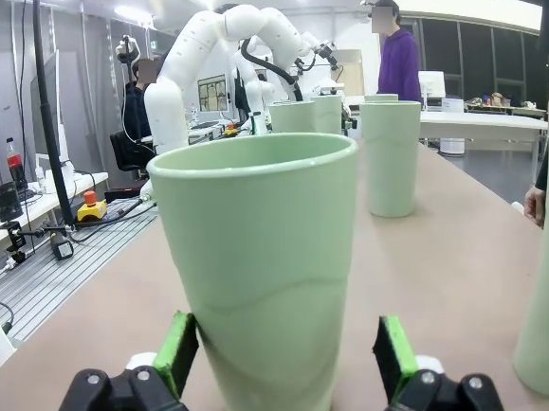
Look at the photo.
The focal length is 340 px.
Depth of point (106, 70) from the viewer (meters)? No need to be exact.
4.1
In this image, which is closer: point (124, 162) or point (394, 279)?
point (394, 279)
What distance is there between point (531, 57) and point (207, 331) (meters)? No need to be exact.
7.2
Camera-to-point (94, 69) range (meters)? No need to be exact.
3.9
